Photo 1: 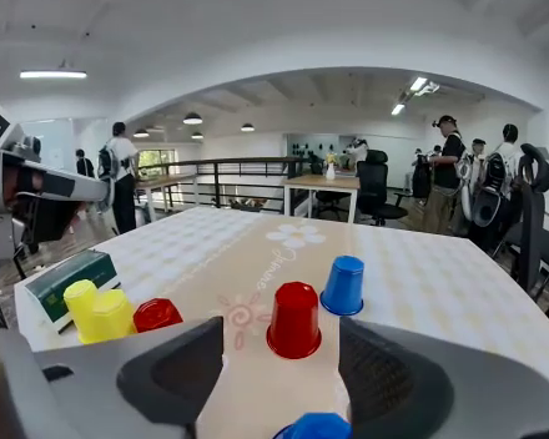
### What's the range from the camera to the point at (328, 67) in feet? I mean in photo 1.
6.0

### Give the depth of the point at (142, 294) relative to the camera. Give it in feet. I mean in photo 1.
1.0

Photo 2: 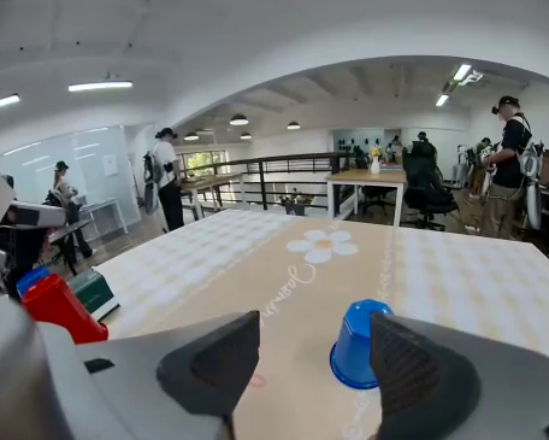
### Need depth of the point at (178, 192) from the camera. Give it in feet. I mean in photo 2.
7.9

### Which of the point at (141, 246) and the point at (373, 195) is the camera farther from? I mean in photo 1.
point at (373, 195)

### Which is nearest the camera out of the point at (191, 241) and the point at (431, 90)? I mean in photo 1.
point at (191, 241)

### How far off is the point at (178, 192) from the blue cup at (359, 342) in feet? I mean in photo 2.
8.9

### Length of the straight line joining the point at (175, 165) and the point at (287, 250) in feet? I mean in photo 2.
7.9

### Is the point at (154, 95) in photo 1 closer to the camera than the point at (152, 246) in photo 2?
no

